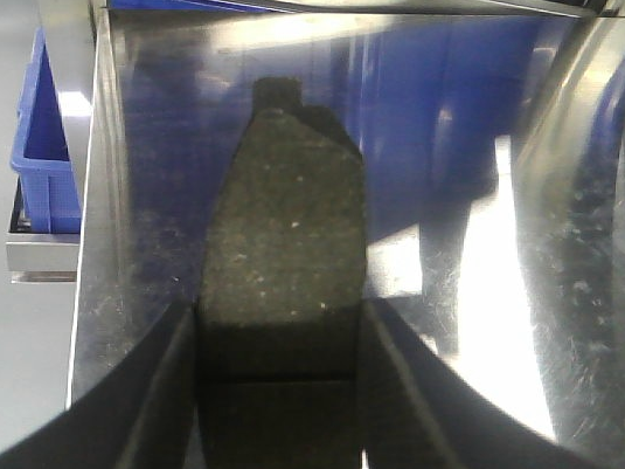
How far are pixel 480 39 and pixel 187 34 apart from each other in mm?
312

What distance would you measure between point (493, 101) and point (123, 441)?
54.1cm

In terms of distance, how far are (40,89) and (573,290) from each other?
85.4 centimetres

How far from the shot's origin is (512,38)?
63.4 cm

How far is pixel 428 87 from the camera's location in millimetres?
549

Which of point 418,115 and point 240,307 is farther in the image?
point 418,115

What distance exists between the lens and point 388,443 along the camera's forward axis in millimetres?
100

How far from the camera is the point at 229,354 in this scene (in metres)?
0.119

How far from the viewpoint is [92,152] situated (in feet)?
1.405

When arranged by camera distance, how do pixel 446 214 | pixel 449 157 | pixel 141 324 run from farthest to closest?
1. pixel 449 157
2. pixel 446 214
3. pixel 141 324

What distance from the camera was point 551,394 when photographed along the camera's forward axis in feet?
1.177

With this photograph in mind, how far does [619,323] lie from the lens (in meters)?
0.401

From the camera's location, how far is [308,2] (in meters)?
0.606

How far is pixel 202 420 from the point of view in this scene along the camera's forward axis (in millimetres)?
121

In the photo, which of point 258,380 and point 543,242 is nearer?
point 258,380

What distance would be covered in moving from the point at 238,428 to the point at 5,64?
162.1 centimetres

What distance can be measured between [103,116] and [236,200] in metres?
0.384

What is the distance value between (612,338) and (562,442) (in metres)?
0.089

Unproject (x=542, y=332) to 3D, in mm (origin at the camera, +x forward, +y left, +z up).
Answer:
(386, -147, -62)

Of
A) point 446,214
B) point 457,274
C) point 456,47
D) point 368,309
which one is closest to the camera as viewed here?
point 368,309

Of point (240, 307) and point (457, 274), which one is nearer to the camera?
point (240, 307)

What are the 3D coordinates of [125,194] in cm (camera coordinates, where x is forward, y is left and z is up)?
(40.7, 13.4, 2.8)

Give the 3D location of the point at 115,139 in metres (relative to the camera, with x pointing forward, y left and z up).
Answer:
(0.442, 0.155, 0.074)
